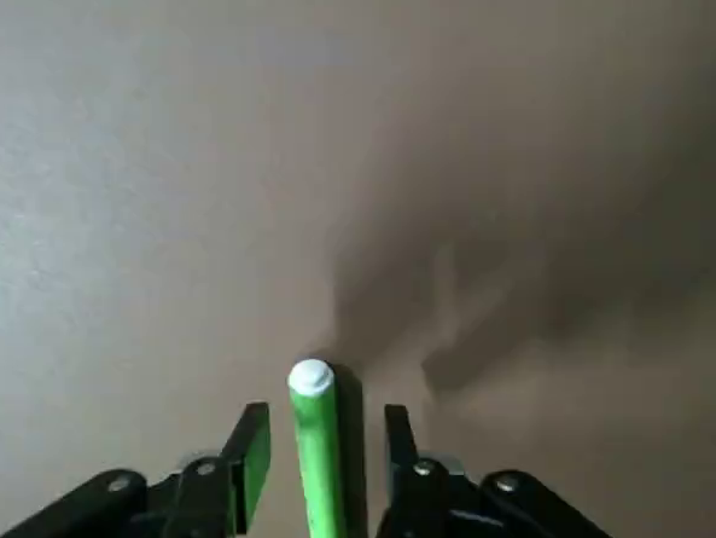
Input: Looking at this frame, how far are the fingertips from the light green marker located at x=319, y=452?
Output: 0.7 inches
